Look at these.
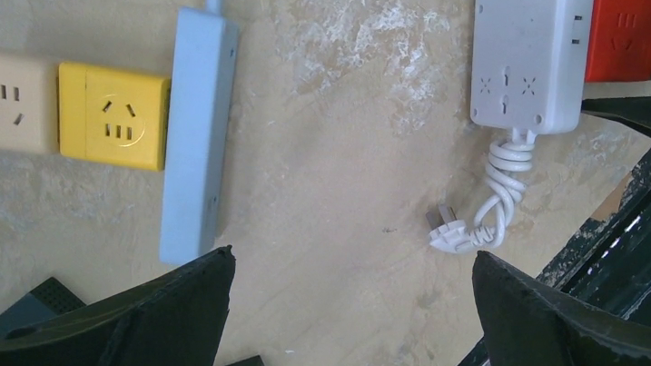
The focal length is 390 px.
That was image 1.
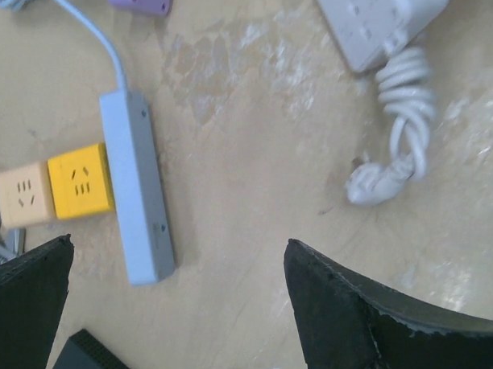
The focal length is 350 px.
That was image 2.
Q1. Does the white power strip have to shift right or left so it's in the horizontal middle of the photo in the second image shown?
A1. Left.

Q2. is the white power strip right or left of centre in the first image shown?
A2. Right.

